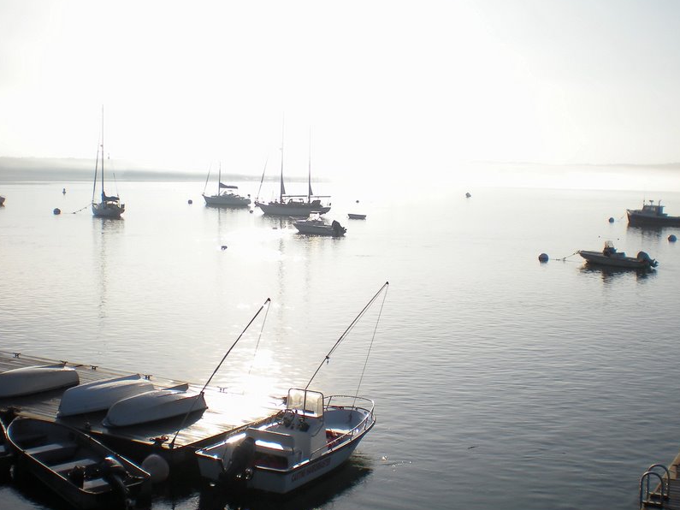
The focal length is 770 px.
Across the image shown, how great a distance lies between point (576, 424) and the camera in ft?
102

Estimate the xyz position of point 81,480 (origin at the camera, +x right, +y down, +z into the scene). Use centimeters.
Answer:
(-773, 675, 2301)

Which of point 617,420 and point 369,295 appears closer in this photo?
point 617,420

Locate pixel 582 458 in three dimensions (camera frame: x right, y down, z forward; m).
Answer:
(8.73, 7.33, 27.50)

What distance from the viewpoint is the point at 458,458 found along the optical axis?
90.2 feet

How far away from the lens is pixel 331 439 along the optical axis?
86.8ft

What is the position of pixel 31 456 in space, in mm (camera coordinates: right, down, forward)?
(-9756, 6372, 24321)

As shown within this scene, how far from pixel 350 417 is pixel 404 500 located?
487 centimetres

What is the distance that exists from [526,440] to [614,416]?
541 centimetres

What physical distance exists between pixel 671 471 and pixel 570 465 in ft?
13.5

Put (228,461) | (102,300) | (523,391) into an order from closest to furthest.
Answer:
(228,461) → (523,391) → (102,300)

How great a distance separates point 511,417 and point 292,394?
34.3ft

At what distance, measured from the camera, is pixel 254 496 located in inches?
937

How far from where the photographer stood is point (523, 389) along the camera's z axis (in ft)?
119

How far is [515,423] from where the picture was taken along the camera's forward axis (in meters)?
31.2

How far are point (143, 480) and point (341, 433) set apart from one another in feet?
23.3

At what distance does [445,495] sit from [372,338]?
23097 mm

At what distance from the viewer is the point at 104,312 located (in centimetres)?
5371

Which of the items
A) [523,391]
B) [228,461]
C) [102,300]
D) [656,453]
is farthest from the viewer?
[102,300]

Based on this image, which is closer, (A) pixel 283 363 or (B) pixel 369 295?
(A) pixel 283 363

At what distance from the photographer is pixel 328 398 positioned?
33.8 metres

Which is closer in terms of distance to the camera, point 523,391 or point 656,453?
point 656,453

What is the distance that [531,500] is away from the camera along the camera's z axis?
2409 cm
